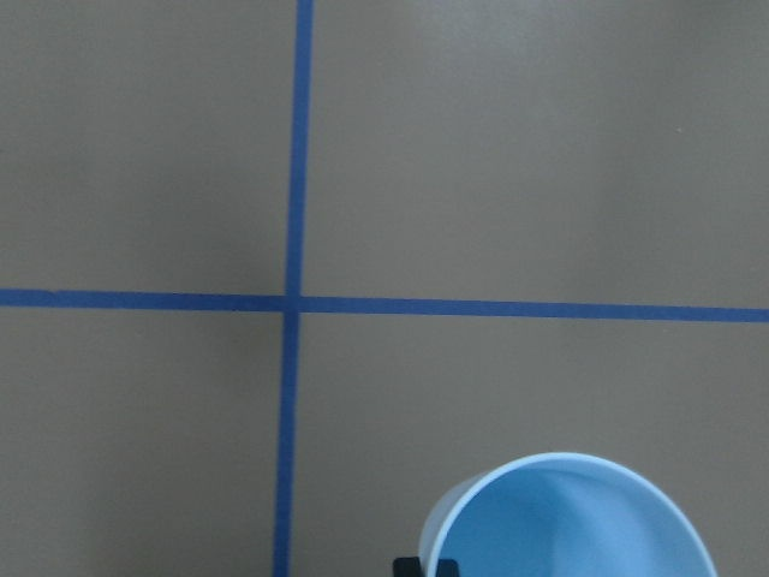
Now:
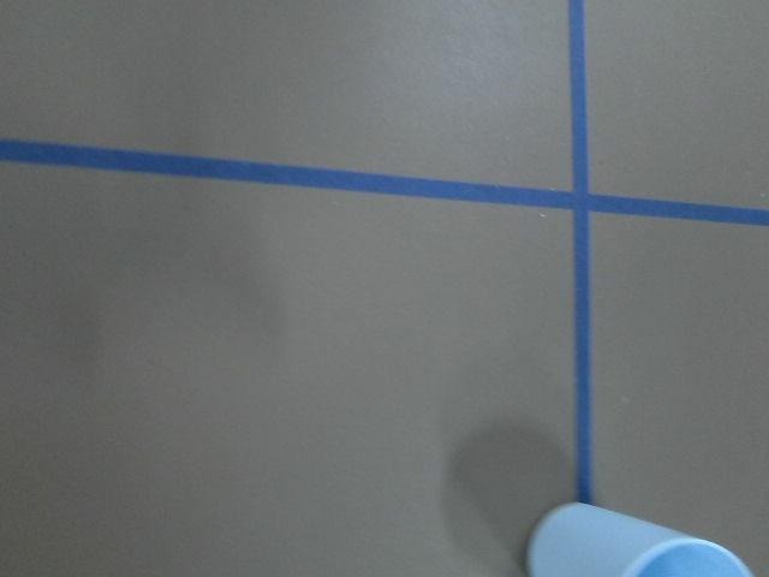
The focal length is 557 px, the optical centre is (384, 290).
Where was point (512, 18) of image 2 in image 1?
[726, 135]
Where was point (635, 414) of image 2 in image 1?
out of view
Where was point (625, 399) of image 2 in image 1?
out of view
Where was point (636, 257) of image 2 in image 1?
out of view
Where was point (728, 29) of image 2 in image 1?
out of view
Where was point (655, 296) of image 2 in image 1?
out of view
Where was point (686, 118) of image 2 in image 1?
out of view
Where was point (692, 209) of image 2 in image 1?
out of view
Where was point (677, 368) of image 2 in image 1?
out of view
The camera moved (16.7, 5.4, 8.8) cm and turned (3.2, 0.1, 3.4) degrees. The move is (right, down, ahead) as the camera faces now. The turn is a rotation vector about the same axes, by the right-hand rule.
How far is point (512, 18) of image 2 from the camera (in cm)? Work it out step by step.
Match in image 1: (726, 135)
Lens distortion: small
With the camera's turn undone = (726, 135) rotated by (-3.2, -0.1, -3.4) degrees = (711, 149)
Shift in x = 711 - 512 = 199 px
Pixels from centre = 711 - 384 = 327 px
Depth = (focal length · move right - pixels from centre · move ahead) / shift = (557 · 16.7 - 327 · 8.8) / 199 = (9301.9 - 2877.6) / 199 = 6424.3 / 199 = 32.3 cm
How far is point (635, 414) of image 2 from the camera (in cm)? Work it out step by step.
Match in image 1: out of view, so can't triangulate
Estimated depth ≈ 32.1 cm
